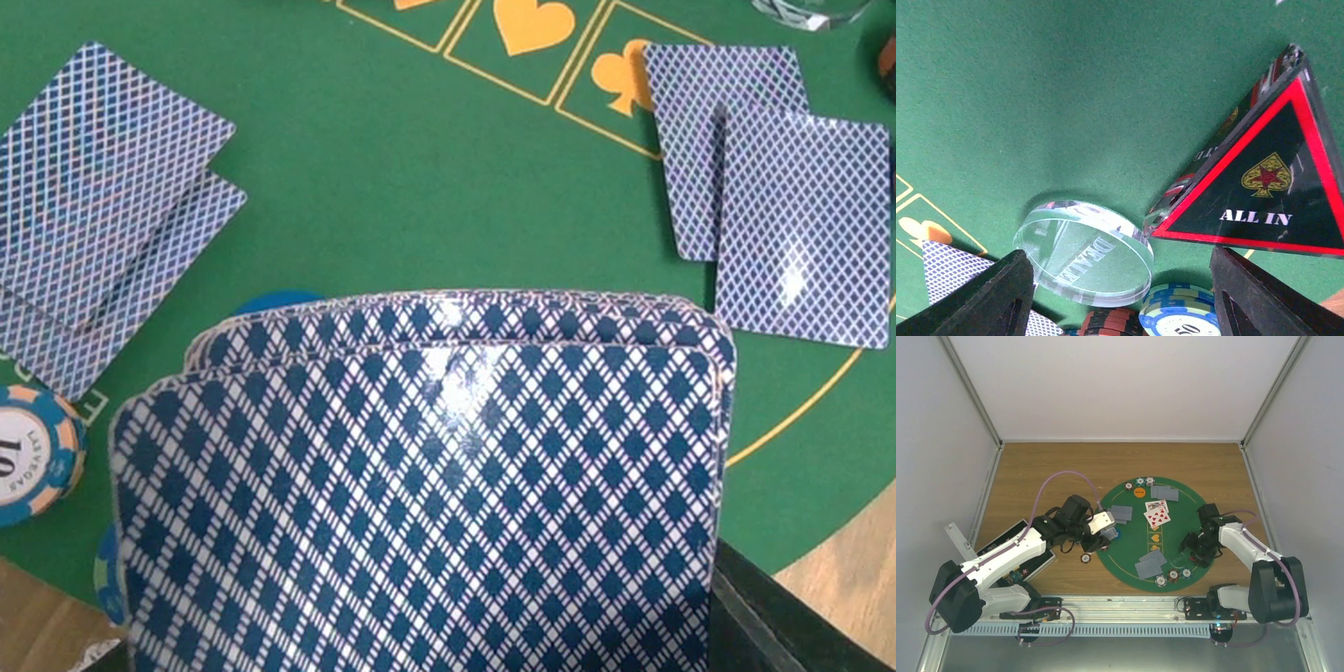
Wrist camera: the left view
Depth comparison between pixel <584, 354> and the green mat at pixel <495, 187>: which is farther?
The green mat at pixel <495, 187>
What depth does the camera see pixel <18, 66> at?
25 centimetres
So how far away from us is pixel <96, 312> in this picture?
22 centimetres
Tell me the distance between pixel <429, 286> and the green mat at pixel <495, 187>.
4 centimetres
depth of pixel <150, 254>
23 centimetres
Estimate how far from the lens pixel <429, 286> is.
23 centimetres
